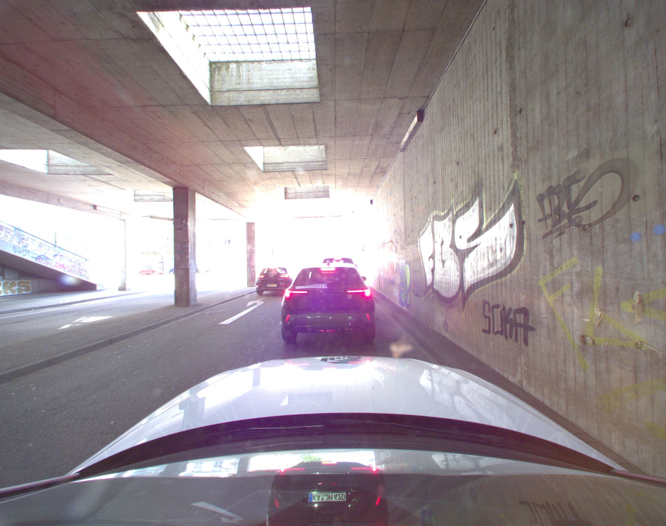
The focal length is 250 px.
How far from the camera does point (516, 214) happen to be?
281 centimetres

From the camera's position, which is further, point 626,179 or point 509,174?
point 509,174

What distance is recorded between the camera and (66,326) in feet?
21.2

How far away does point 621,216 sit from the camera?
1.79 m

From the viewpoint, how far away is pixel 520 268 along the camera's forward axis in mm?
2784

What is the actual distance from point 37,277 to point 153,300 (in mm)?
9057

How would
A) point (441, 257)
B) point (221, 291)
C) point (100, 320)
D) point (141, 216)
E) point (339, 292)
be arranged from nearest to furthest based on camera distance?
point (339, 292) < point (441, 257) < point (100, 320) < point (221, 291) < point (141, 216)

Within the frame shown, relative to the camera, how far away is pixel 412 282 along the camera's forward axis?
673 cm

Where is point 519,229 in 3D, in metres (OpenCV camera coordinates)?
(2.03, -0.35, 2.79)

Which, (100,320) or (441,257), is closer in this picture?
(441,257)

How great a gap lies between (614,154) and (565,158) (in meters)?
0.41

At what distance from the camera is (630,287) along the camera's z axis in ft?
5.72

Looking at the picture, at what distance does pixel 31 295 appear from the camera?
12.9 m

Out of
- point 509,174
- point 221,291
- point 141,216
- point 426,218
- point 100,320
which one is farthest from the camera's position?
point 141,216

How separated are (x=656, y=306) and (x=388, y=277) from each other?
8.20 m

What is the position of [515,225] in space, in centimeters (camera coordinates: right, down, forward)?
(202, -40, 283)

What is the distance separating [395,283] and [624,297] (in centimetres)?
693

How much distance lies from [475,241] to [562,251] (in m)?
1.41

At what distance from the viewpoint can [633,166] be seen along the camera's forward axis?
1.72 metres

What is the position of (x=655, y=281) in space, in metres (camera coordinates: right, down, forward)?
(2.06, 0.13, 1.61)

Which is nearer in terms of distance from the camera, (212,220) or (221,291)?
(221,291)

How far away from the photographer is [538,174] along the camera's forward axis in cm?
251

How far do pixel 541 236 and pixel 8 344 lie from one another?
8.53 m
